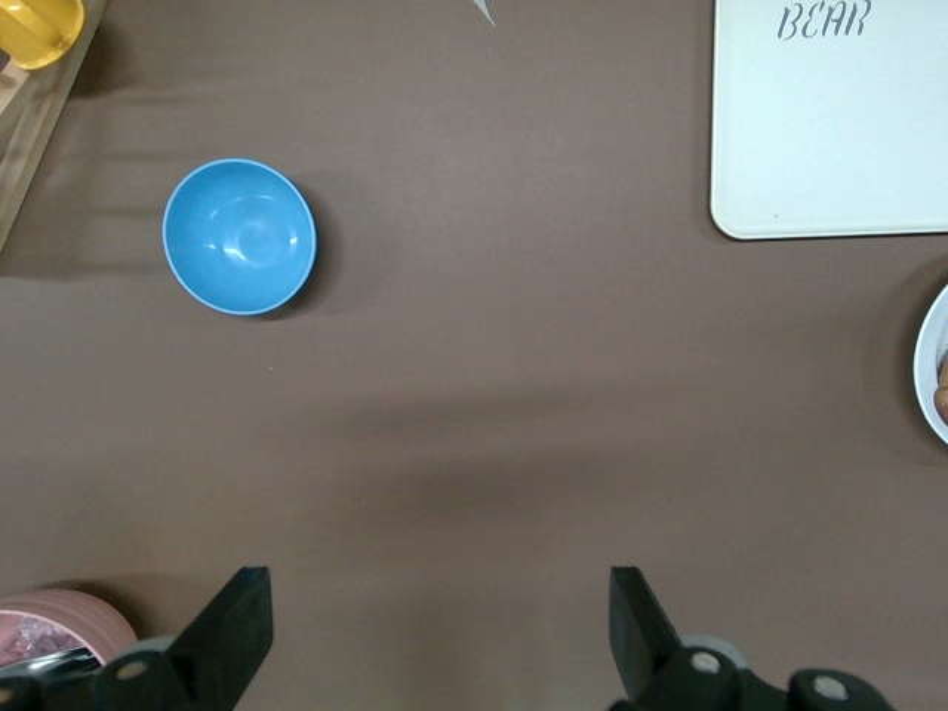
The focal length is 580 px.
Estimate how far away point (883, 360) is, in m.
0.568
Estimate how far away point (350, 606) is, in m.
0.611
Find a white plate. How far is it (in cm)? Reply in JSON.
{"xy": [926, 381], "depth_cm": 54.3}
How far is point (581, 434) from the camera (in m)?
0.581
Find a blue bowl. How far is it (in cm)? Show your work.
Pixel: (239, 222)
Edge pixels: (239, 159), (239, 314)
Size in the image = 314 - 159 = 155 px
Physical size: about 13.6 cm
Depth = focal length * physical size / size in the image = 580 * 13.6 / 155 = 50.9 cm
